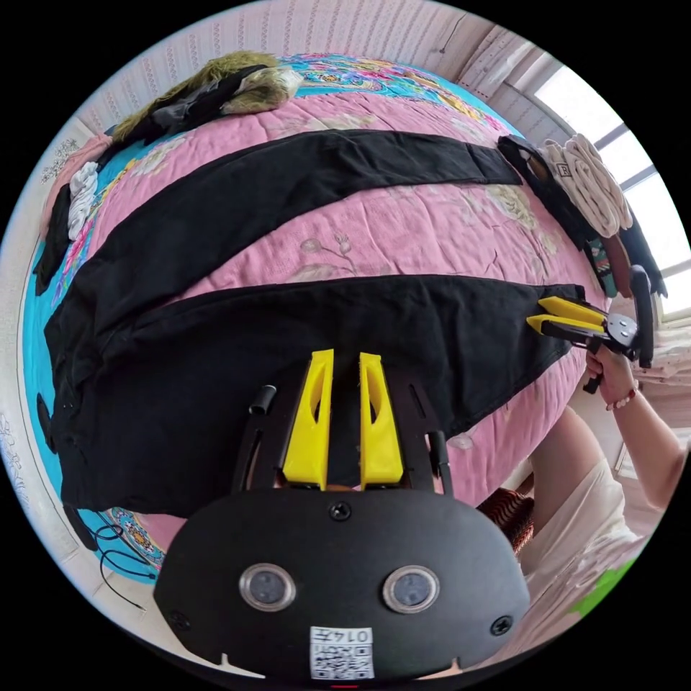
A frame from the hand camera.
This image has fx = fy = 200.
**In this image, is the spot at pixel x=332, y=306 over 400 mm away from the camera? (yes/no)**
No.

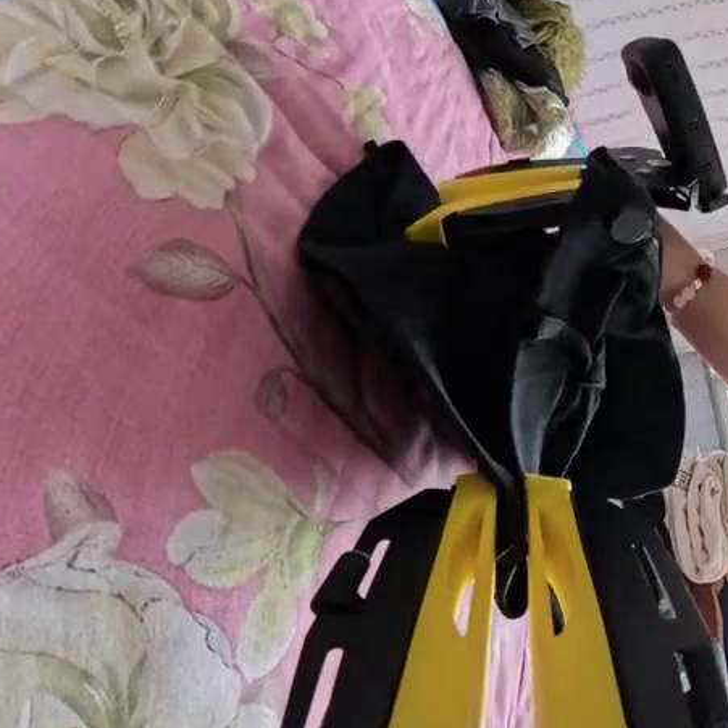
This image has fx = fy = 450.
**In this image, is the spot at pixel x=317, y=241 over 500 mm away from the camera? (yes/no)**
No.

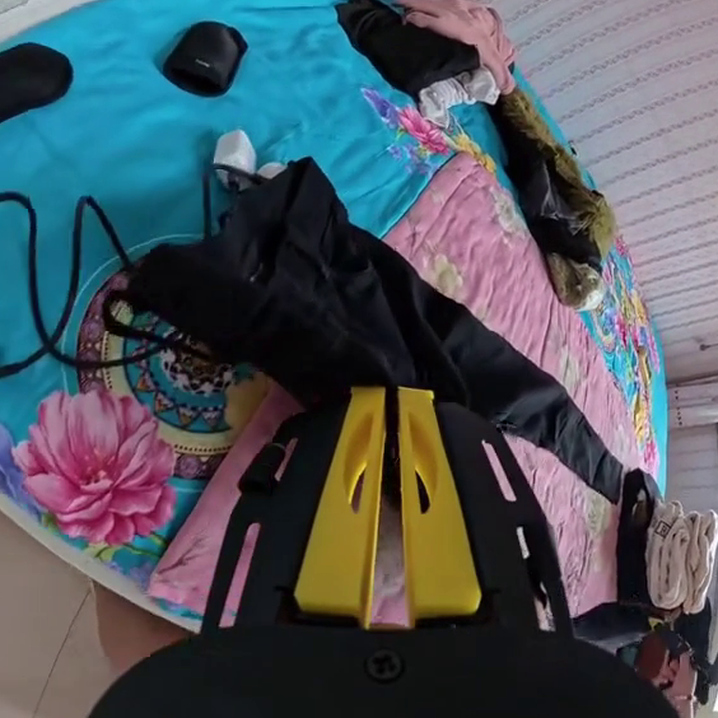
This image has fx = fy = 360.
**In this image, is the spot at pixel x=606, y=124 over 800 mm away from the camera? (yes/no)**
Yes.

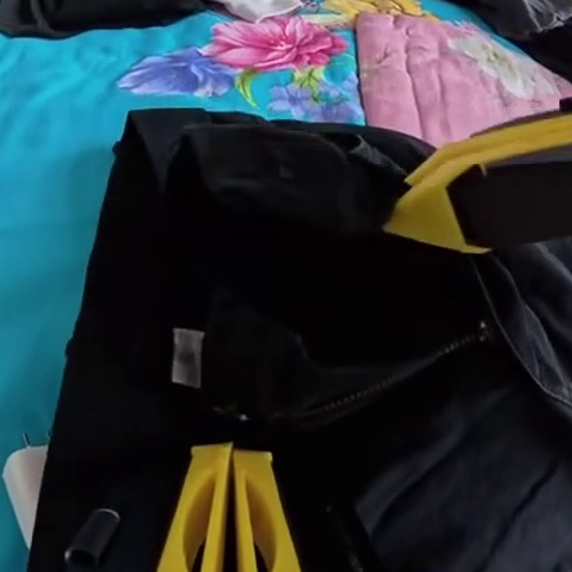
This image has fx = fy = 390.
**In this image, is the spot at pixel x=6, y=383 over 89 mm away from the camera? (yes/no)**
Yes.

